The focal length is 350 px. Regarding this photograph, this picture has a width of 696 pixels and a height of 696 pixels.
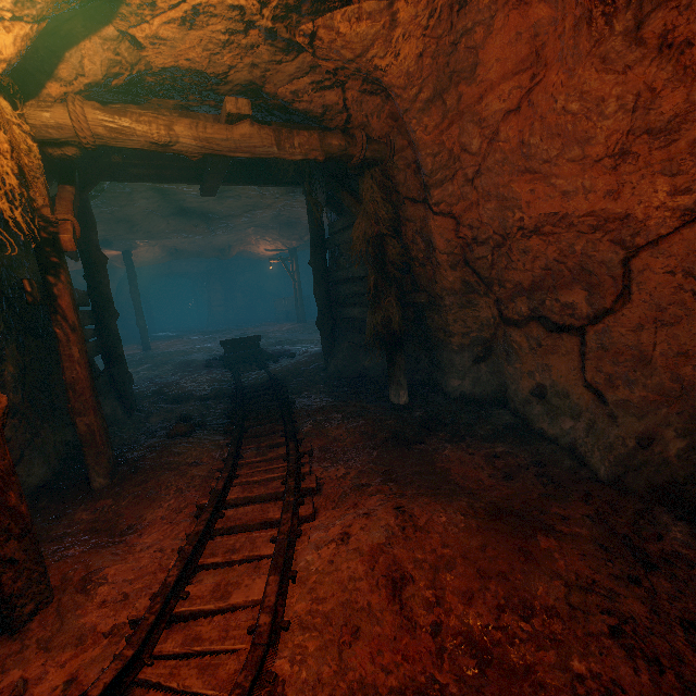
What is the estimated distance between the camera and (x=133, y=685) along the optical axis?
1855mm

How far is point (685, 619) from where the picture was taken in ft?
6.06

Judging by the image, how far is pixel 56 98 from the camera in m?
3.33

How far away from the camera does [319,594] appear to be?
2168 millimetres

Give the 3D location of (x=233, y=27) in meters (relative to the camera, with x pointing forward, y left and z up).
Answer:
(3.37, 1.11, 3.10)

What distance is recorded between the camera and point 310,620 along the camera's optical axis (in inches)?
79.7

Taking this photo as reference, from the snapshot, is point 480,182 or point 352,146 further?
point 352,146

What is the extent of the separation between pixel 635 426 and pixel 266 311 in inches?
1096

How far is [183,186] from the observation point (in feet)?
28.5

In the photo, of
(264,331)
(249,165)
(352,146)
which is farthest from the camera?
(264,331)

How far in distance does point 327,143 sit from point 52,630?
526 cm

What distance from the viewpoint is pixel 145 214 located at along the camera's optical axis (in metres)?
10.6

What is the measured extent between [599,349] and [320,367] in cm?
621

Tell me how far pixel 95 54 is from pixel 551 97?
4.24m

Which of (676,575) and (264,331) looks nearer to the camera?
(676,575)

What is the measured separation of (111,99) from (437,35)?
3.78 m

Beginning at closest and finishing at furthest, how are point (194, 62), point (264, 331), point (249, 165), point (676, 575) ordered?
point (676, 575) < point (194, 62) < point (249, 165) < point (264, 331)

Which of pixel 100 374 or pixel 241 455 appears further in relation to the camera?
pixel 100 374

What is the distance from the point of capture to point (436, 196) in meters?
4.49

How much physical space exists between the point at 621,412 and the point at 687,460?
56cm

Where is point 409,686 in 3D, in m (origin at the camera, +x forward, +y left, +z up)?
(1.68, -0.30, -1.63)

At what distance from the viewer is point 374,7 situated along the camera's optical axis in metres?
3.29

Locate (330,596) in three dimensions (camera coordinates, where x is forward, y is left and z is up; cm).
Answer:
(216, 11, -155)
